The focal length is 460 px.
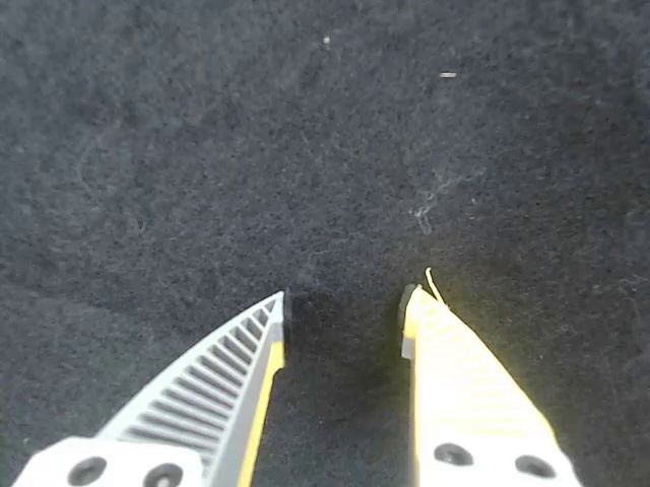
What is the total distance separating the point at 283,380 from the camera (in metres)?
0.148

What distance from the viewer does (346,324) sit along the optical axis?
140 mm

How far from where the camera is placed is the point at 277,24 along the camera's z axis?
0.112 m

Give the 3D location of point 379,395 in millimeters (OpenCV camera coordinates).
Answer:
(17, 49, 147)

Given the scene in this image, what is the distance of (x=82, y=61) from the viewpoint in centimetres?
11.7

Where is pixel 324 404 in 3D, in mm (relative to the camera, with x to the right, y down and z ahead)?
(0, 52, 149)

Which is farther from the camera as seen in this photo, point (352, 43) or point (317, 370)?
point (317, 370)

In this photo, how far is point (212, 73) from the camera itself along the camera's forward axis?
4.61 inches

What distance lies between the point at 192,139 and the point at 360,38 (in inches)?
1.98

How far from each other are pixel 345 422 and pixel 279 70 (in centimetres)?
11.0

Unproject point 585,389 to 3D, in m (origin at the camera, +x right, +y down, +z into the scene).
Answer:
(0.081, 0.045, 0.144)

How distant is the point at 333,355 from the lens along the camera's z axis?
14.3 centimetres

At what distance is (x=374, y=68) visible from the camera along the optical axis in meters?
0.114

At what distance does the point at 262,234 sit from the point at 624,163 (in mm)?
98

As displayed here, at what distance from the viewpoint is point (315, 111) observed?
0.391ft

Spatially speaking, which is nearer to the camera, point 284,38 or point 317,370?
point 284,38

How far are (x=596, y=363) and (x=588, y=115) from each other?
0.074 meters

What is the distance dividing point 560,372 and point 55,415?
0.163 meters

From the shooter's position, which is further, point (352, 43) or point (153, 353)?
point (153, 353)

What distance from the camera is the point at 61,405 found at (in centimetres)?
15.1
